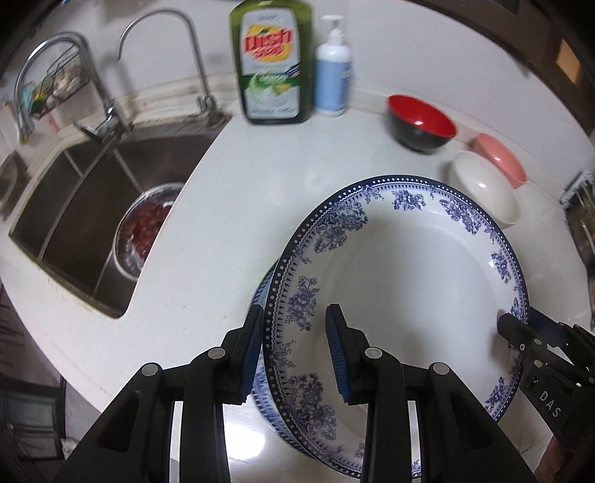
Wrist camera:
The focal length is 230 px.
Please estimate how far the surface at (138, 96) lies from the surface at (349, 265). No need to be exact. 24in
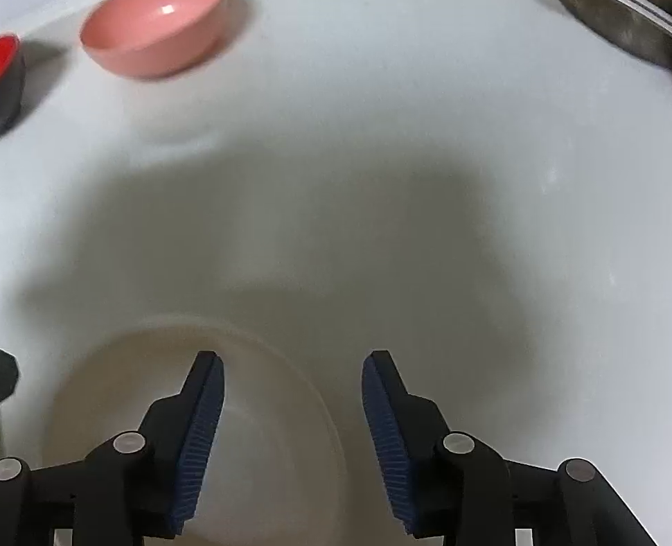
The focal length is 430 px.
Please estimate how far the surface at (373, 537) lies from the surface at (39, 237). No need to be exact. 11in
